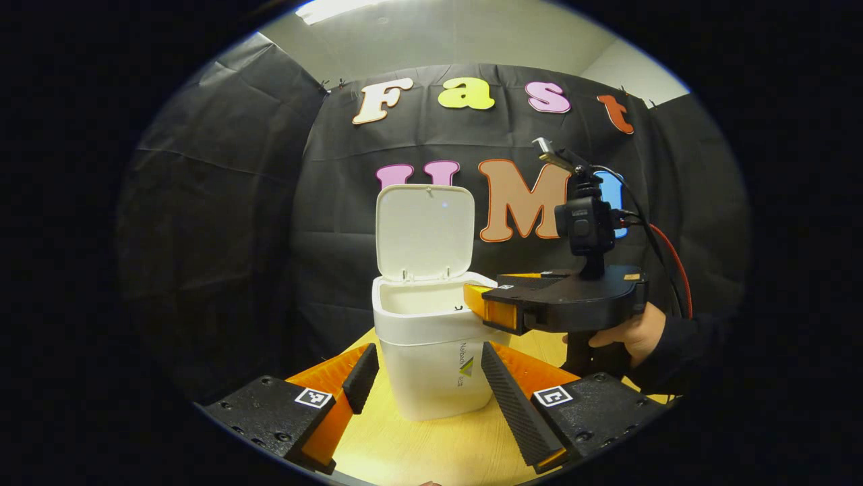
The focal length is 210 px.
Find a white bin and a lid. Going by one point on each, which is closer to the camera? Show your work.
White bin: at (433, 335), depth ~ 22.6 cm
Lid: at (423, 218), depth ~ 39.2 cm
Comparison: 22.6 < 39.2
Closer to the camera: white bin
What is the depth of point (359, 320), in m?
0.84
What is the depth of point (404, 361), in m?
0.23
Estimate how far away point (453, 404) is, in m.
0.27
